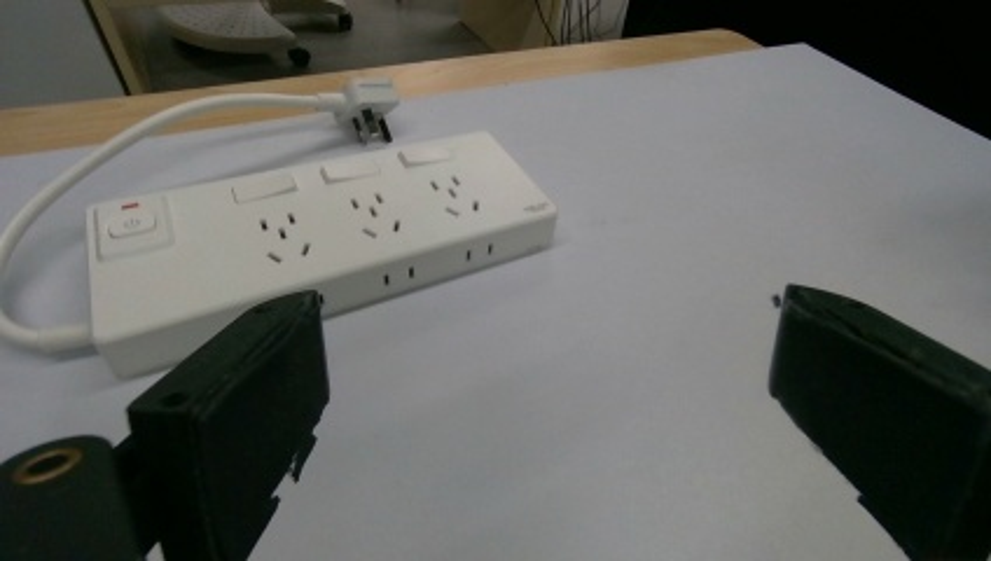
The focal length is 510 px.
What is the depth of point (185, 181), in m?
0.29
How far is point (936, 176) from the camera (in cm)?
40.8
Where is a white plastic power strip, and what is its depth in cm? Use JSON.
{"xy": [358, 227], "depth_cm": 24.5}
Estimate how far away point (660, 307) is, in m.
0.27
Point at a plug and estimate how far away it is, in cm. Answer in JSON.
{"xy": [370, 92], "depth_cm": 31.8}
